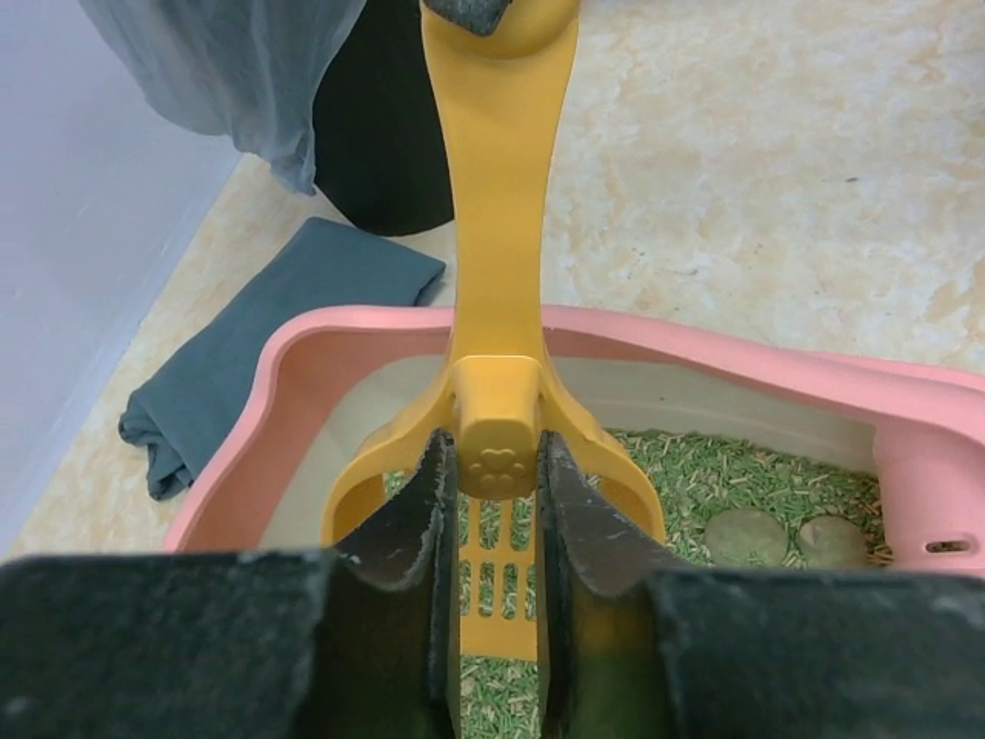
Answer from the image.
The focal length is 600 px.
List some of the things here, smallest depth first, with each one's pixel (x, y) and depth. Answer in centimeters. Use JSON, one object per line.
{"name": "pink litter box", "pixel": [328, 377], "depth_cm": 30.0}
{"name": "gray plastic bag", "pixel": [247, 71], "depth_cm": 37.5}
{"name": "dark gray cloth", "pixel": [183, 413], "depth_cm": 44.0}
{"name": "black trash can", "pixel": [380, 156], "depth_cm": 44.4}

